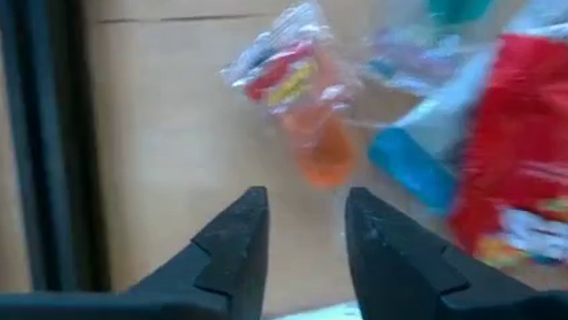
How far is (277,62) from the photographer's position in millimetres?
139

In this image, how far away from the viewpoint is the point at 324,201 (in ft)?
0.491

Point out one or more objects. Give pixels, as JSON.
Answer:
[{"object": "small clear-wrapped sweet", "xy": [293, 90]}]

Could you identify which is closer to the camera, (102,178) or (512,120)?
(512,120)

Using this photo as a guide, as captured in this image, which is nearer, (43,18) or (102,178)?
(43,18)

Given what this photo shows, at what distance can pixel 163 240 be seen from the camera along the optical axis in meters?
0.164

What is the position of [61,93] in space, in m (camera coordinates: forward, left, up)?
(0.142, 0.075, 0.022)

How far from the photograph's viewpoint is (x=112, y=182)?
0.162 metres

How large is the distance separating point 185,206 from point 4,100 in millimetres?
81

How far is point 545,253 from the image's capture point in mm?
129

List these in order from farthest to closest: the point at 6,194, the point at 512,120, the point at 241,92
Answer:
the point at 6,194 → the point at 241,92 → the point at 512,120

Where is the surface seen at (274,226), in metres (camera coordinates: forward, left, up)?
(0.155, 0.003, -0.023)

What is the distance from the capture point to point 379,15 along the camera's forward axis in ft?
0.439

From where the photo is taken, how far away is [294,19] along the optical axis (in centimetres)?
13.8

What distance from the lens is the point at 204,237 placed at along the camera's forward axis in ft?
0.248

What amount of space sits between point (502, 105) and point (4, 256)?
193 mm

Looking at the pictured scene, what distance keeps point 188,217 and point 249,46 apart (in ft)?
0.215

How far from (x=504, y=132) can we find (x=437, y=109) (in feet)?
0.065
